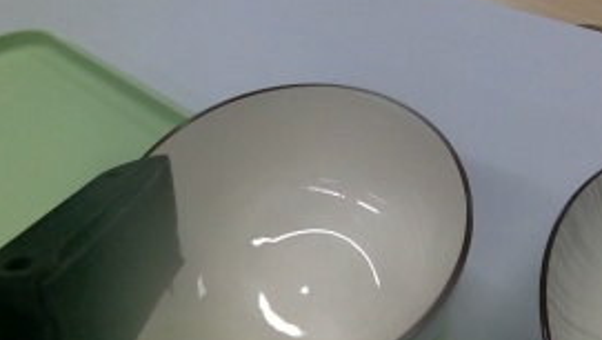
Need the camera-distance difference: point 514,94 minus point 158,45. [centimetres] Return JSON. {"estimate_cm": -9.4}
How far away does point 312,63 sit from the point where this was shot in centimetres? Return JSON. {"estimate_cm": 30.8}
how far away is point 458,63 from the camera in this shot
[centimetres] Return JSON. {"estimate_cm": 28.5}
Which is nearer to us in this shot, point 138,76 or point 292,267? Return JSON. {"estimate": "point 292,267"}
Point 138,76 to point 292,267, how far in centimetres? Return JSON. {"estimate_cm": 19.2}
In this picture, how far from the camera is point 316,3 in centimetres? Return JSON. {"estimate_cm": 35.9}
